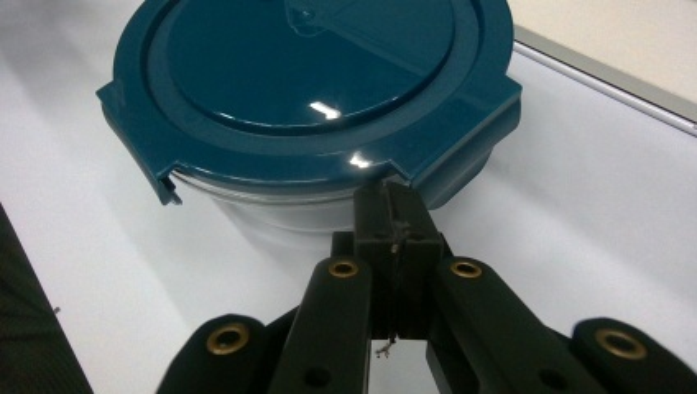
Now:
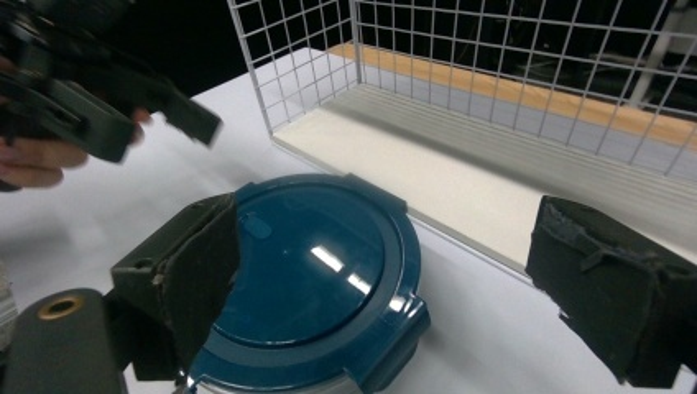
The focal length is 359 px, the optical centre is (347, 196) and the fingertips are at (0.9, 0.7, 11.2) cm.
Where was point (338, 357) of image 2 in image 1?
[385, 148]
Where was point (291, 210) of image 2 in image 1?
out of view
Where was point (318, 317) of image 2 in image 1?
[354, 96]
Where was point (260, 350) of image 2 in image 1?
[267, 136]
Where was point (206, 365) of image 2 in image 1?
[187, 152]
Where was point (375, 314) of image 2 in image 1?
[443, 95]
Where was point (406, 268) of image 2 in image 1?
[490, 43]
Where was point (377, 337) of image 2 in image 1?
[444, 125]
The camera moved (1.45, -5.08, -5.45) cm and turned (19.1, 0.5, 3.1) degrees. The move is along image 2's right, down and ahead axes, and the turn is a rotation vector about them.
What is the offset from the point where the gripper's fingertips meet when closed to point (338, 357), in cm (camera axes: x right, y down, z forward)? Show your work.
Same point in image 1: (385, 148)
Lens distortion: small
With the camera's turn undone = (385, 148) rotated by (-19.1, -0.5, -3.1) degrees = (383, 267)
Parallax in y = 267 - 357 = -90 px
Pixels from centre = 267 - 196 = 71 px
Depth = (focal length · move down - pixels from centre · move ahead) / parallax = (359 · (-5.08) - 71 · (-5.45)) / (-90) = (-1823.72 - (-386.95)) / (-90) = -1436.77 / (-90) = 16.0 cm
Right of the camera = (x - centre x) · depth / focal length = (338 - 347) · 16.0 / 359 = -0.4 cm
Down from the camera = (y - centre y) · depth / focal length = (357 - 196) · 16.0 / 359 = 7.2 cm
Offset = (right, down, depth) - fingertips = (-0.4, 7.2, 16.0) - (0.9, 0.7, 11.2) = (-1.3, 6.5, 4.8) cm
Between the fingers? no
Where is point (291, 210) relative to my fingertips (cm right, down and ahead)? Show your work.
Same point in image 1: out of view, so can't triangulate
Depth by eye ≈ 22.7 cm
Right of the camera = (x - centre x) · depth / focal length = (291 - 347) · 22.7 / 359 = -3.5 cm
Down from the camera = (y - centre y) · depth / focal length = (210 - 196) · 22.7 / 359 = 0.9 cm
Offset = (right, down, depth) - fingertips = (-3.5, 0.9, 22.7) - (0.9, 0.7, 11.2) = (-4.4, 0.2, 11.5) cm
Between the fingers? no
